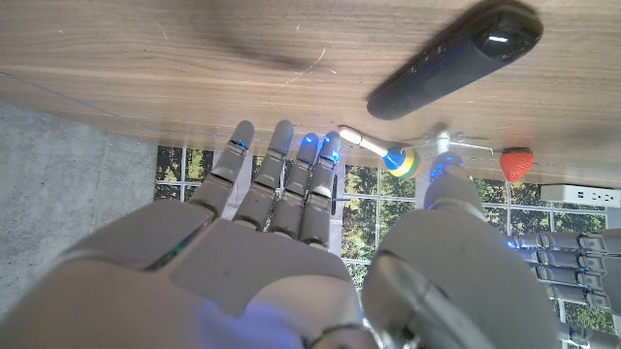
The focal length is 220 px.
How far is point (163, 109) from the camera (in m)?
0.36
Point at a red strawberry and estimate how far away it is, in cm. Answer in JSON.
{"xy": [516, 158], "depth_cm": 33.5}
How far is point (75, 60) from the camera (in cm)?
22.9
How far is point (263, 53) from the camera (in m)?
0.18
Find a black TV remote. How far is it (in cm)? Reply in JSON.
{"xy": [499, 35], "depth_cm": 11.5}
